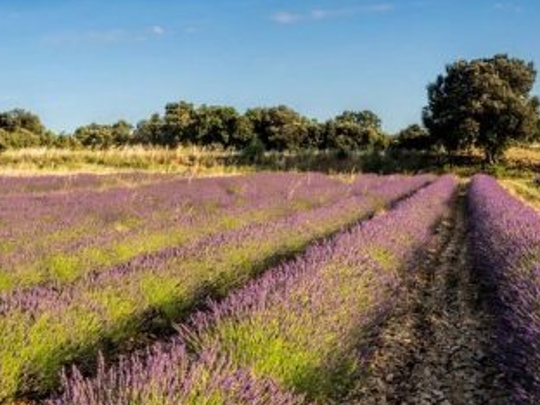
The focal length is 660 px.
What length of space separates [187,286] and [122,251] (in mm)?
2533

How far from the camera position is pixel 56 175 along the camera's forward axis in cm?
2461

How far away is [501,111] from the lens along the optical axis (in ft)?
128

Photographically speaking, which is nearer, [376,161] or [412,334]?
[412,334]

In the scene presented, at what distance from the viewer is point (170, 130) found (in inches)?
2880

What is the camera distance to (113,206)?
13291mm

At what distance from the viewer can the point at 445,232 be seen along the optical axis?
13.8 metres

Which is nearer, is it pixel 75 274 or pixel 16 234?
pixel 75 274

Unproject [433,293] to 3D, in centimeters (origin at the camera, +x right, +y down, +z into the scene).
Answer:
(195, 109, 781)

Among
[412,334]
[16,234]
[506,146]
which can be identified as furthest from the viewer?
[506,146]

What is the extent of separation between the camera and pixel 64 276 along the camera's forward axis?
23.4 ft

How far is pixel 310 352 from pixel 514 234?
16.1 feet

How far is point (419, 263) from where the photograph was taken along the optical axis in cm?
979

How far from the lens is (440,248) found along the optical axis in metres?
11.5

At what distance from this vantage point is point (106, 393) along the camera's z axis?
283 cm

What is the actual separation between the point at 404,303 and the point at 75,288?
369cm

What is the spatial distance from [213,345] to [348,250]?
3489mm

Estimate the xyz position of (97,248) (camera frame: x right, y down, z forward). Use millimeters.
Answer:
(-2119, 567, 8118)

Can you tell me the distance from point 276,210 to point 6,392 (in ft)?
37.2

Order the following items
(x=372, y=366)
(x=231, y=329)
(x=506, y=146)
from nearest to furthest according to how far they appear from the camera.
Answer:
1. (x=231, y=329)
2. (x=372, y=366)
3. (x=506, y=146)

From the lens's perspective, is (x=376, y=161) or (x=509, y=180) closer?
(x=509, y=180)

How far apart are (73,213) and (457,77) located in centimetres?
3430

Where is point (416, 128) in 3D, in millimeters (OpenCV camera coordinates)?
(12426, -6224, 56173)
